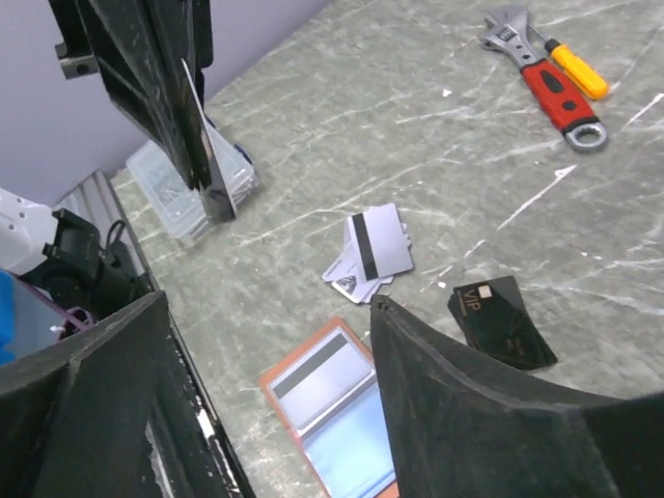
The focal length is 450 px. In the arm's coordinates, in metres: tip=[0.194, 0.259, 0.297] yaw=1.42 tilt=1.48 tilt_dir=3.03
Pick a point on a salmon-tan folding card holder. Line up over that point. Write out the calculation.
Salmon-tan folding card holder: pixel (319, 386)
Where the gripper would land: (418, 452)
Offset right in the picture ≈ -0.080 m
Offset up in the picture ≈ 0.061 m
Picture right, in the arm's axes = (cos(yaw), sin(yaw)) = (cos(1.42), sin(1.42)) = (0.150, 0.989)
Picture up, in the arm's axes = (-sin(yaw), cos(yaw)) = (-0.989, 0.150)
Move = offset right * picture right + offset up * picture up = -0.080 * (0.150, 0.989) + 0.061 * (-0.989, 0.150) = (-0.072, -0.070) m
Target = tip + move = (0.194, 0.259) + (-0.072, -0.070) = (0.122, 0.189) m
Distance to move = sqrt((-0.072)^2 + (-0.070)^2) = 0.100 m
Lined up before moving (within 0.02 m)? 0.100 >= 0.02, so no
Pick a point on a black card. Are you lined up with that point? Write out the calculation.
Black card: pixel (487, 306)
Where the gripper would land: (418, 452)
Offset right in the picture ≈ 0.079 m
Offset up in the picture ≈ 0.113 m
Picture right, in the arm's axes = (cos(yaw), sin(yaw)) = (cos(1.42), sin(1.42)) = (0.150, 0.989)
Picture up, in the arm's axes = (-sin(yaw), cos(yaw)) = (-0.989, 0.150)
Move = offset right * picture right + offset up * picture up = 0.079 * (0.150, 0.989) + 0.113 * (-0.989, 0.150) = (-0.100, 0.095) m
Target = tip + move = (0.194, 0.259) + (-0.100, 0.095) = (0.094, 0.354) m
Distance to move = sqrt((-0.100)^2 + 0.095^2) = 0.138 m
Lined up (within 0.02 m)? 0.138 >= 0.02, so no
